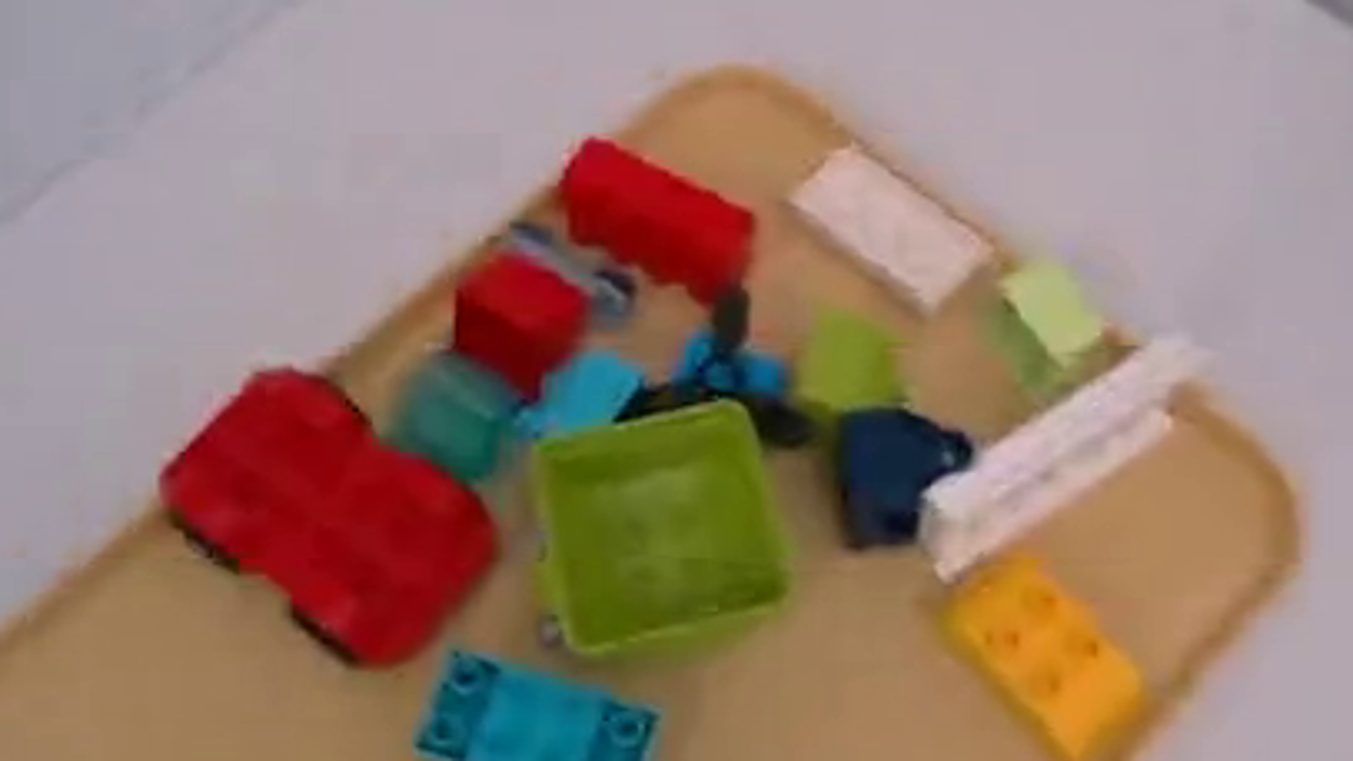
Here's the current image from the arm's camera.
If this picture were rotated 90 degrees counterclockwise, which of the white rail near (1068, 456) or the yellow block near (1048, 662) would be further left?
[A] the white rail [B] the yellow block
A
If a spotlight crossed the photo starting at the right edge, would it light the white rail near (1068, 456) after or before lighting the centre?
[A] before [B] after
A
